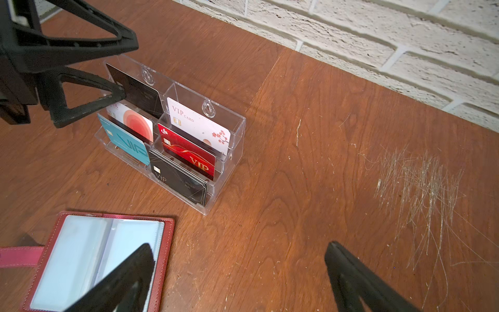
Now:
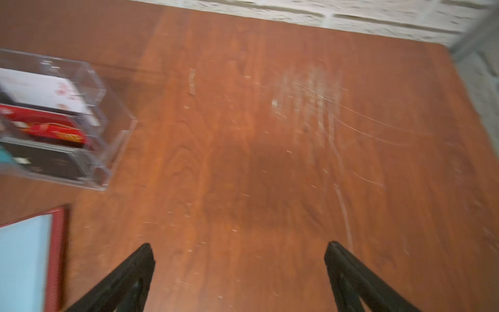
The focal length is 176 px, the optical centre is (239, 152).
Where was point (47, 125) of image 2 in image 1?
[188, 151]
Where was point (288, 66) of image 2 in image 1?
[400, 145]
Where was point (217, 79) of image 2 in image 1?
[322, 137]
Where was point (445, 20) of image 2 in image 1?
out of view
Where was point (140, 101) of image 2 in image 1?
[248, 137]
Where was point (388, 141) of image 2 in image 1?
out of view
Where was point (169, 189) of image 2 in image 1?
[262, 237]
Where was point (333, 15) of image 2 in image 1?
[463, 103]
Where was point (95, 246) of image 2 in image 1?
[192, 268]
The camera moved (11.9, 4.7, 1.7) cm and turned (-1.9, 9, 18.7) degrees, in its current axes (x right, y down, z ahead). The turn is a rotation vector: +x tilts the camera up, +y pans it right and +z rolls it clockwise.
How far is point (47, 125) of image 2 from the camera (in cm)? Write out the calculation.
Same point in image 1: (188, 151)
Lens distortion: small
Corrected for the turn = (188, 151) rotated by (1.9, -9, -18.7) degrees = (158, 167)
Parallax in x = 158 - 47 = 111 px
Pixels from centre = 158 - 239 = -81 px
Depth = (focal length × move right - pixels from centre × move ahead) / parallax = (176 × 11.9 - (-81) × 1.7) / 111 = (2094.4 - (-137.7)) / 111 = 2232.1 / 111 = 20.1 cm
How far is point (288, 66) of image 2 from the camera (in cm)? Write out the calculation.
Same point in image 1: (400, 145)
Lens distortion: small, but non-square pixels can throw off triangulation
Depth ≈ 32.4 cm
